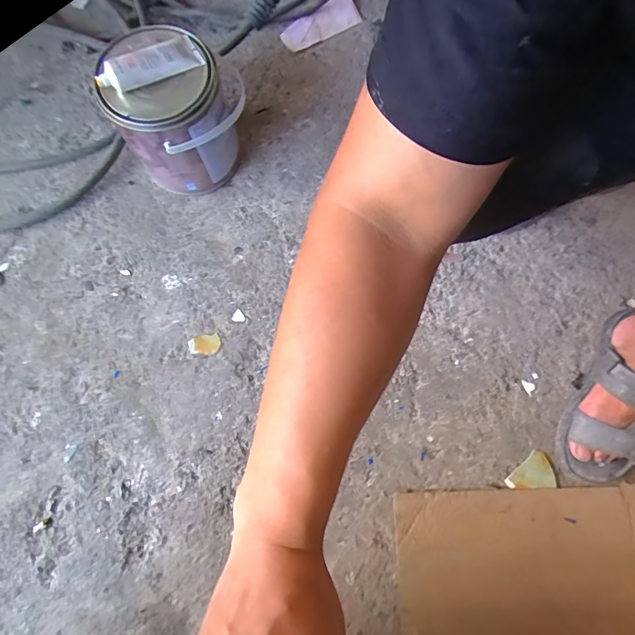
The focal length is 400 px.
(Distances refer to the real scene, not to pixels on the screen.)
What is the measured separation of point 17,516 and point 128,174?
54.0 cm

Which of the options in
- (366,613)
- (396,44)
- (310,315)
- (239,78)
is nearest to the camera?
(396,44)

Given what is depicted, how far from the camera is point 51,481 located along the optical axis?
1.900ft

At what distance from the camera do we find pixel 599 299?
2.060 ft

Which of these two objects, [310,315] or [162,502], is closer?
[310,315]

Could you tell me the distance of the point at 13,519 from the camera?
572 millimetres

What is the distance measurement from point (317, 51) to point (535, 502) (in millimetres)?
829

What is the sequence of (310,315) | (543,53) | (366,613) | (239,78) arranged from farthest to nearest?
(239,78) > (366,613) > (310,315) > (543,53)

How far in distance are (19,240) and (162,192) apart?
0.238m

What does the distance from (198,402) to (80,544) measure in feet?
0.805

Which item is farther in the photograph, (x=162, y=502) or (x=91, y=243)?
(x=91, y=243)

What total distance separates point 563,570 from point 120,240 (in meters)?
0.806

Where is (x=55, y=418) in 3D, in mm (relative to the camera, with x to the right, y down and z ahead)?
(-385, 148, 596)

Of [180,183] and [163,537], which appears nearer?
[163,537]

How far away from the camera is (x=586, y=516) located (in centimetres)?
56.2

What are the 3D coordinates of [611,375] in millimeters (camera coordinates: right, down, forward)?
(392, 77, 534)

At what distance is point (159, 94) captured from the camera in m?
0.502

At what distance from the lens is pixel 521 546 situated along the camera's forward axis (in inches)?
21.88

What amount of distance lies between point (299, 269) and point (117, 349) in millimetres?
476

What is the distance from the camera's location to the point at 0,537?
0.568 m

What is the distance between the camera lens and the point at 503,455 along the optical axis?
583 millimetres

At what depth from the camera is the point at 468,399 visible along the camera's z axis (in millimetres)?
598

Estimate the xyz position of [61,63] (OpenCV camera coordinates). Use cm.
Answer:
(-45.2, -45.0, 71.7)
